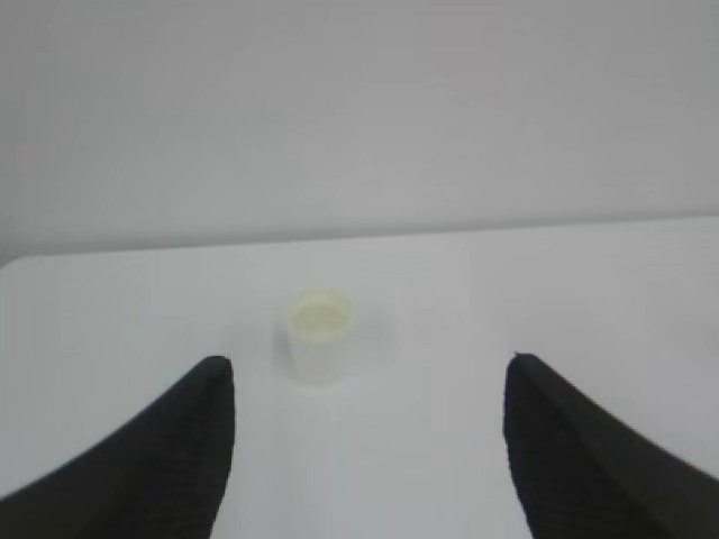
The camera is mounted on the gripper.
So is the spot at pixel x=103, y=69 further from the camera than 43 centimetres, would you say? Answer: yes
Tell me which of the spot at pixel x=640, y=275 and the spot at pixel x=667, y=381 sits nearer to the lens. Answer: the spot at pixel x=667, y=381
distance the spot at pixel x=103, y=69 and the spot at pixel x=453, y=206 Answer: ~44.4 centimetres
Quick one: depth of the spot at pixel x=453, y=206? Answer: ~74.0 centimetres
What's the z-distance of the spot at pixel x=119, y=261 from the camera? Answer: ~71.1 centimetres
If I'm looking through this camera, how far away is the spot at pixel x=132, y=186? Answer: ~67.8 centimetres
